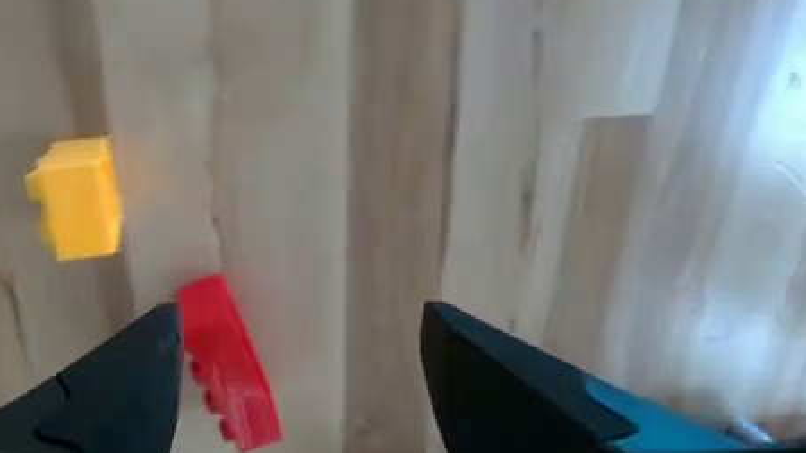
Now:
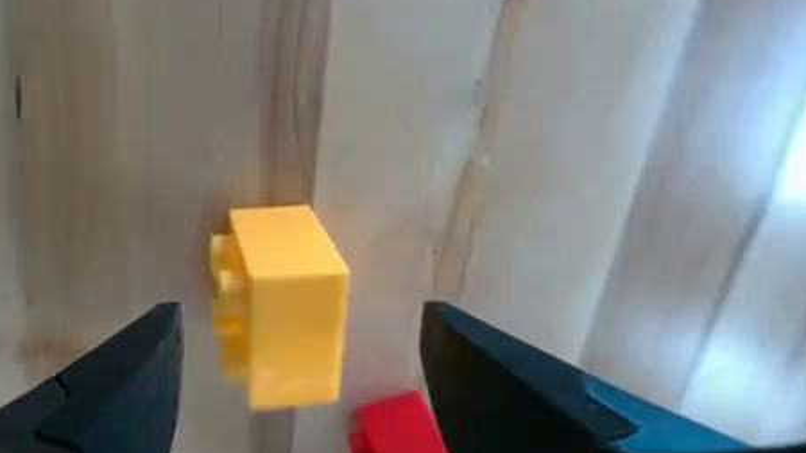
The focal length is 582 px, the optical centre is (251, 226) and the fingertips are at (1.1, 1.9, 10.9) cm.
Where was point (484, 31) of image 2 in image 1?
[201, 9]
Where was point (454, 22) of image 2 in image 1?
[178, 5]
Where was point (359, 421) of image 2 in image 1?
[178, 296]
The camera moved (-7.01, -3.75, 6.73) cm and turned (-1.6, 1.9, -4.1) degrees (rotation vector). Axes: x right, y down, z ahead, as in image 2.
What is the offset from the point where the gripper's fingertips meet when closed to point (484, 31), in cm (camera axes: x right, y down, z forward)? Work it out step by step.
Match in image 1: (201, 9)
Lens distortion: small
Without the rotation = (201, 9) rotated by (1.6, -1.9, 4.1) degrees = (197, -14)
Disparity in x = 197 - 484 = -287 px
Pixels from centre = 197 - 251 = -54 px
Depth = (focal length × move right - pixels from centre × move ahead) / disparity = (582 × (-7.01) - (-54) × 6.73) / (-287) = (-4079.82 - (-363.42)) / (-287) = -3716.4 / (-287) = 12.9 cm
Right of the camera = (x - centre x) × depth / focal length = (484 - 251) × 12.9 / 582 = 5.2 cm
Down from the camera = (y - centre y) × depth / focal length = (31 - 226) × 12.9 / 582 = -4.3 cm
Offset = (right, down, depth) - fingertips = (5.2, -4.3, 12.9) - (1.1, 1.9, 10.9) = (4.1, -6.2, 2.0) cm
Would the fingertips close on that exact spot? no
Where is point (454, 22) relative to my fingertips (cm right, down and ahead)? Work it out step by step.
Match in image 1: (178, 5)
Lens distortion: small
Without the rotation = (178, 5) rotated by (1.6, -1.9, 4.1) degrees = (174, -20)
Disparity in x = 174 - 454 = -280 px
Pixels from centre = 174 - 251 = -77 px
Depth = (focal length × move right - pixels from centre × move ahead) / disparity = (582 × (-7.01) - (-77) × 6.73) / (-280) = (-4079.82 - (-518.21)) / (-280) = -3561.61 / (-280) = 12.7 cm
Right of the camera = (x - centre x) × depth / focal length = (454 - 251) × 12.7 / 582 = 4.4 cm
Down from the camera = (y - centre y) × depth / focal length = (22 - 226) × 12.7 / 582 = -4.5 cm
Offset = (right, down, depth) - fingertips = (4.4, -4.5, 12.7) - (1.1, 1.9, 10.9) = (3.3, -6.4, 1.8) cm
Would the fingertips close on that exact spot? no
